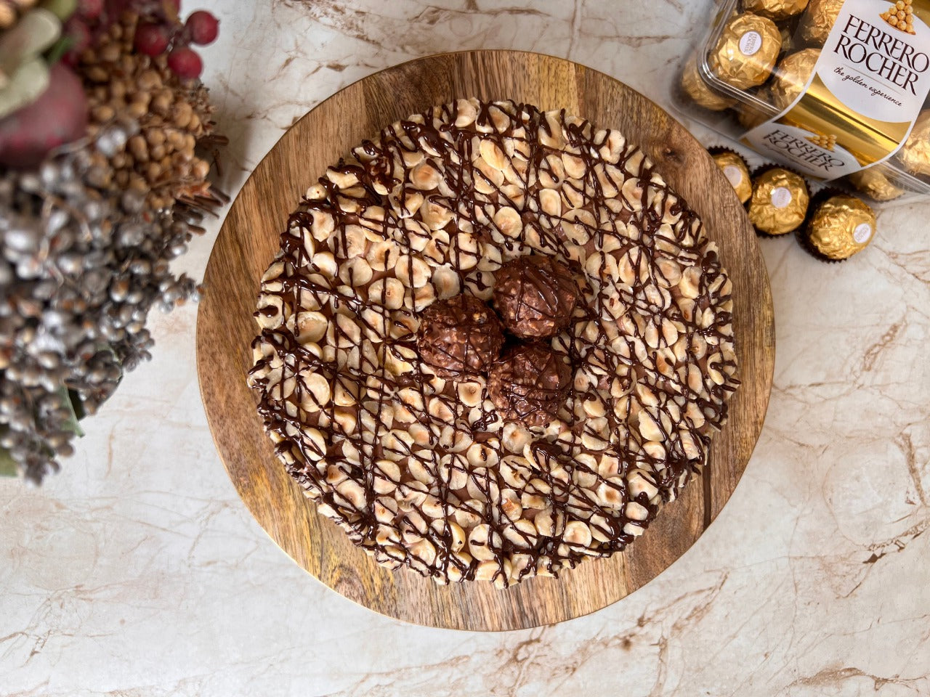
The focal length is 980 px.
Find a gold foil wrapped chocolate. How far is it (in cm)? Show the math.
Position in the image: (746, 50)
Endpoints: (727, 83), (766, 17)
Span in the image = √((766 − 727)² + (83 − 17)²) = 77 px
Actual span ≈ 3.0 cm
Depth = focal length × actual span ÷ span in the image = 980 × 3.0 ÷ 77 = 38.2 cm
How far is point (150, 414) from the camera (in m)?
0.438
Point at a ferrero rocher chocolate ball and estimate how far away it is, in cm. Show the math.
Position in the image: (459, 337)
Endpoints: (417, 339), (502, 334)
Span in the image = √((502 − 417)² + (339 − 334)²) = 85 px
Actual span ≈ 3.0 cm
Depth = focal length × actual span ÷ span in the image = 980 × 3.0 ÷ 85 = 34.6 cm
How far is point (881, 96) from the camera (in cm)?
38.3
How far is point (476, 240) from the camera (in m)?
0.358
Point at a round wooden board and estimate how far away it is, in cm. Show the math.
Position in the image: (262, 242)
Endpoints: (421, 623), (514, 51)
Span in the image = √((514 − 421)² + (623 − 51)²) = 580 px
Actual span ≈ 22.8 cm
Depth = focal length × actual span ÷ span in the image = 980 × 22.8 ÷ 580 = 38.5 cm
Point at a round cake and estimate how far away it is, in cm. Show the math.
Position in the image: (482, 359)
Endpoints: (349, 534), (639, 151)
Span in the image = √((639 − 349)² + (534 − 151)²) = 480 px
Actual span ≈ 17.8 cm
Depth = focal length × actual span ÷ span in the image = 980 × 17.8 ÷ 480 = 36.3 cm
